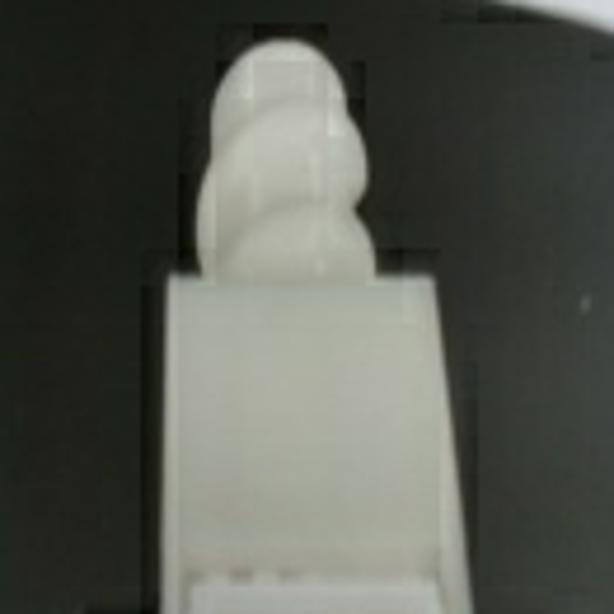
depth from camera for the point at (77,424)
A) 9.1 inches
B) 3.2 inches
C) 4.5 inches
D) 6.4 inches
D) 6.4 inches
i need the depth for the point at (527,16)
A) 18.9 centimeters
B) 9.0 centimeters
A) 18.9 centimeters
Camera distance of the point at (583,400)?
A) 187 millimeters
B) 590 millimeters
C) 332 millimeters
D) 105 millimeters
A) 187 millimeters
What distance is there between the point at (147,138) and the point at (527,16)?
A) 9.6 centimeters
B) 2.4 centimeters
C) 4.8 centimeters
A) 9.6 centimeters
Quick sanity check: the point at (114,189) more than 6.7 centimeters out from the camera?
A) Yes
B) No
A) Yes
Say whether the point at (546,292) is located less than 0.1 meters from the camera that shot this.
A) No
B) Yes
A) No
